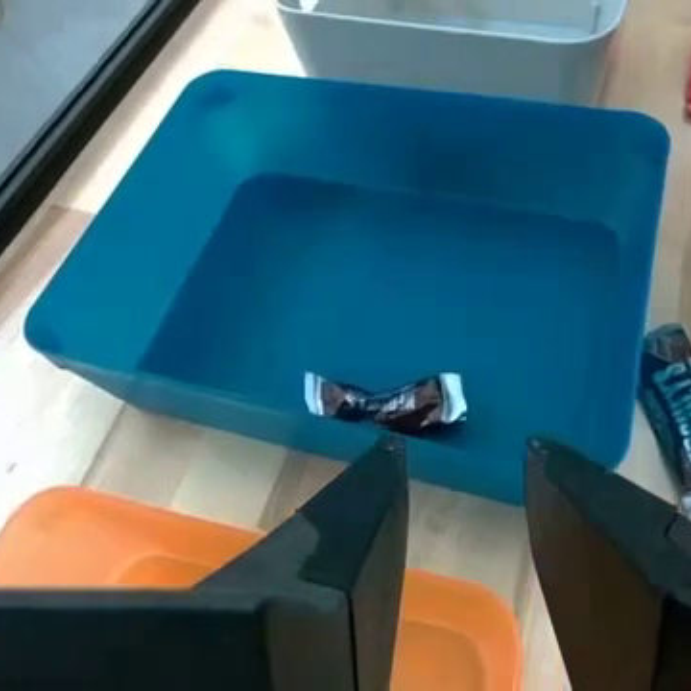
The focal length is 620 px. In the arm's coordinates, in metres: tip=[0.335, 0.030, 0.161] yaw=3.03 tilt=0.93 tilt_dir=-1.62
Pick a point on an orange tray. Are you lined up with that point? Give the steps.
Orange tray: pixel (137, 557)
Going straight down, the gripper lands at: (472, 591)
Offset right in the image ≈ -0.147 m
Offset up in the image ≈ 0.030 m
Image right, in the arm's axes = (cos(yaw), sin(yaw)) = (cos(3.03), sin(3.03)) = (-0.994, 0.111)
Image up, in the arm's axes = (-sin(yaw), cos(yaw)) = (-0.111, -0.994)
Move = offset right · image right + offset up · image up = -0.147 · (-0.994, 0.111) + 0.030 · (-0.111, -0.994) = (0.143, -0.046) m
Target = tip + move = (0.335, 0.030) + (0.143, -0.046) = (0.478, -0.016) m
Length of the move = √(0.143² + (-0.046)²) = 0.150 m
Lined up (within 0.02 m)? 0.150 ≥ 0.02, so no
